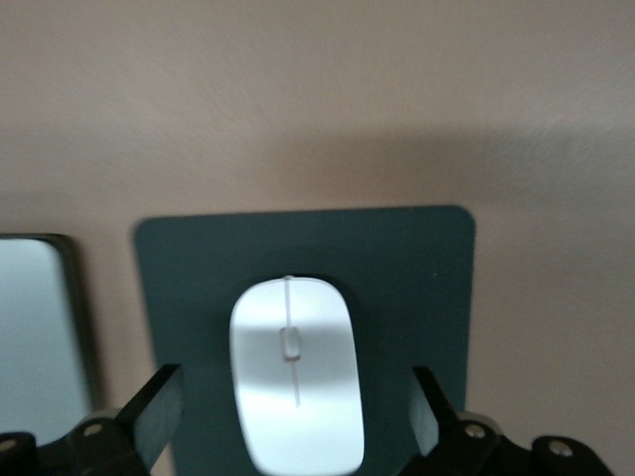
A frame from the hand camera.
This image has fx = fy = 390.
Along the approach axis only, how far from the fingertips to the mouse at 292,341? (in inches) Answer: 0.4 inches
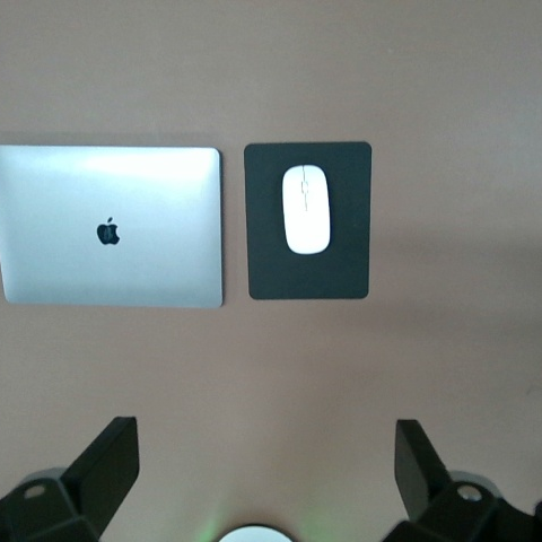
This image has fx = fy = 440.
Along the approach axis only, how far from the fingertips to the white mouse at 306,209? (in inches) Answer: 15.7 inches
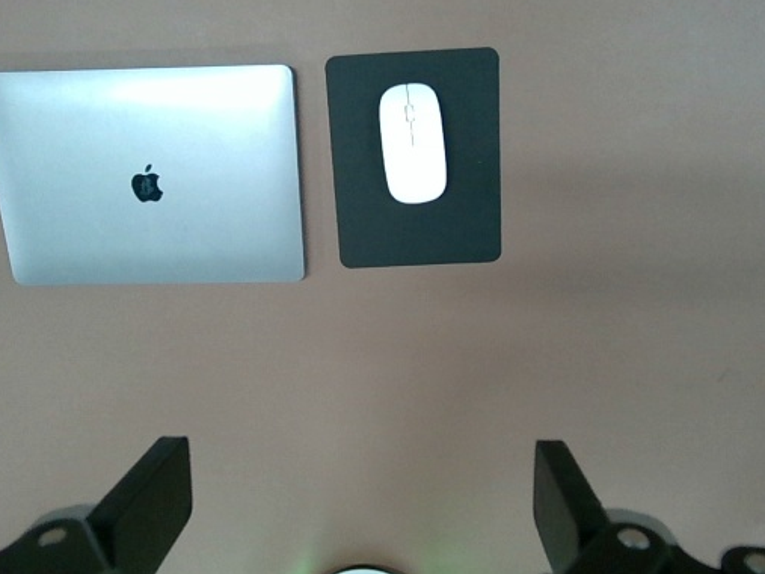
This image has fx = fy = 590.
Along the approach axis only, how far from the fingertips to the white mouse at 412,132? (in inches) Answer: 15.3 inches
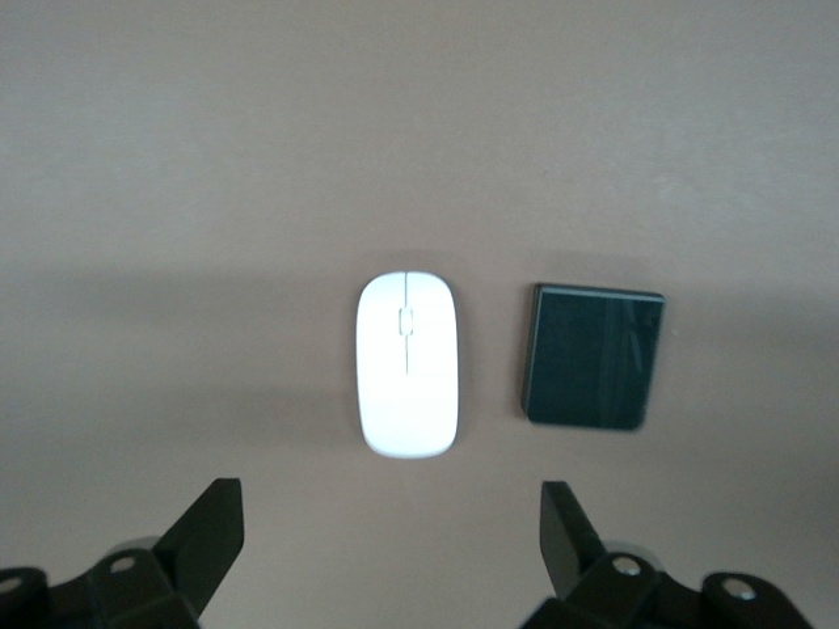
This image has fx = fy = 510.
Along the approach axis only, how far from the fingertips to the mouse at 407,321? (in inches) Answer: 4.8 inches
